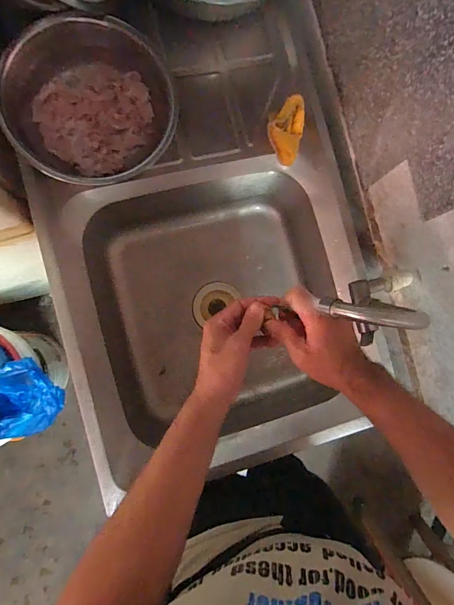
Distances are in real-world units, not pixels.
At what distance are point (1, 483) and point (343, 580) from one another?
56.71 inches

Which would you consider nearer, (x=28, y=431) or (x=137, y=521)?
(x=137, y=521)

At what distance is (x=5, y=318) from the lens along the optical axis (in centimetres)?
130.3

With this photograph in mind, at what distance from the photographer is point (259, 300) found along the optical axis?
43.1cm

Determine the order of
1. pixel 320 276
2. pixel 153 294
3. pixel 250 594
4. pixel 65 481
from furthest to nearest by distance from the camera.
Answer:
pixel 65 481 → pixel 153 294 → pixel 320 276 → pixel 250 594

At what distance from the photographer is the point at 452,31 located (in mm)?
378

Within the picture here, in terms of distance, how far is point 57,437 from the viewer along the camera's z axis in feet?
4.325

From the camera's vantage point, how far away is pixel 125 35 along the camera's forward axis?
0.537 m

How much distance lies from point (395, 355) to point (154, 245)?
1.729ft

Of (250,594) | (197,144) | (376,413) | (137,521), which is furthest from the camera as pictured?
(197,144)

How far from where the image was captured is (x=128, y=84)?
56.8 centimetres

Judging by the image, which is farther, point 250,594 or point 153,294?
point 153,294

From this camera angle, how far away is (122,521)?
335 millimetres

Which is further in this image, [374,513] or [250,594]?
[374,513]

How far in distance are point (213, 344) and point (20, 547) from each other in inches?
57.54

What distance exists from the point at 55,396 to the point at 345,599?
2.489ft

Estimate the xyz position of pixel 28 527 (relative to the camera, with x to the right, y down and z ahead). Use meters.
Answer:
(-0.727, 0.826, 1.338)

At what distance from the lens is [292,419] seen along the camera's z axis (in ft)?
2.056

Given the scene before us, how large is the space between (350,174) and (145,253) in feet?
1.438

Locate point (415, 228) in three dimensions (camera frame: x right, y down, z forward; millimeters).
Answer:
(280, -111, 510)

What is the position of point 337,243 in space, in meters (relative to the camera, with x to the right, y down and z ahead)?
(0.199, -0.106, 0.624)

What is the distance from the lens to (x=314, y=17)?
0.623 metres

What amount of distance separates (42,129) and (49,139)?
0.052ft
